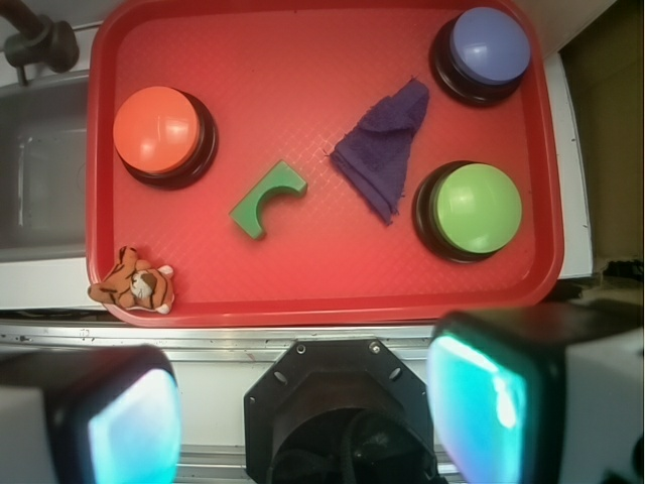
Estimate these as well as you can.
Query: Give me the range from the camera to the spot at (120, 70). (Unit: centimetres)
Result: 30.5
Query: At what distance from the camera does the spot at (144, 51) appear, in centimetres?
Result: 30.5
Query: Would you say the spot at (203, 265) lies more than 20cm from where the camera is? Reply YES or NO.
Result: YES
